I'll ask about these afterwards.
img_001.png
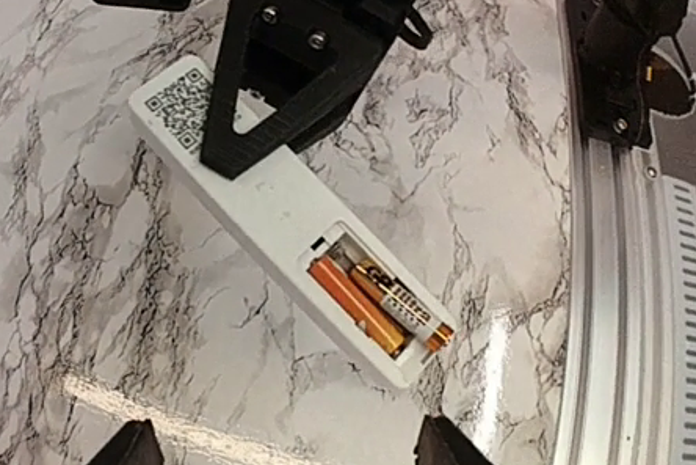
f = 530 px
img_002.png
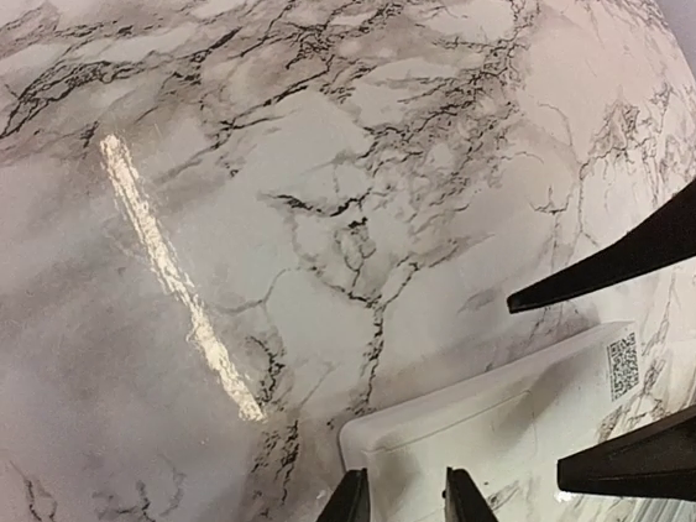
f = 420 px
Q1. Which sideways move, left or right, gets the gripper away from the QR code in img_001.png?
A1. Right

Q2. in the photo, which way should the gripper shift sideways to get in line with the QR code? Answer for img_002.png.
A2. Right

